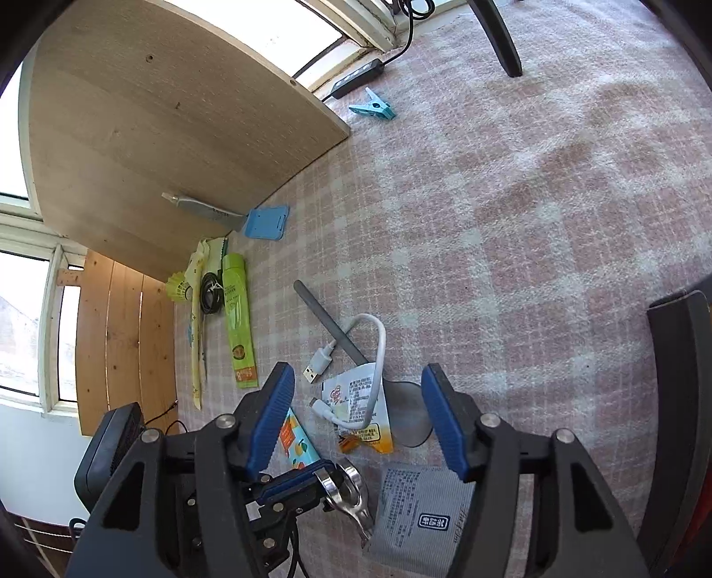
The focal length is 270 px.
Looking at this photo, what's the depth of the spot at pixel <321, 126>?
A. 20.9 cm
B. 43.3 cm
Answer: A
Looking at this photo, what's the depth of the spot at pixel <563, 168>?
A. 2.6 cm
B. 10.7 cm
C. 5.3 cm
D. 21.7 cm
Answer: B
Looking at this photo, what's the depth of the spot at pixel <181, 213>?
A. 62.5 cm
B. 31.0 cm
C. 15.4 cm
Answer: B
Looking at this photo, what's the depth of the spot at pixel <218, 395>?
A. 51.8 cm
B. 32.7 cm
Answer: B
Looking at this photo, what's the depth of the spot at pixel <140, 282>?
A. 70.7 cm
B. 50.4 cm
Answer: B
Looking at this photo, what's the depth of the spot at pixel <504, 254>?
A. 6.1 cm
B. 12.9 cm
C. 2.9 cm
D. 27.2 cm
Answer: B
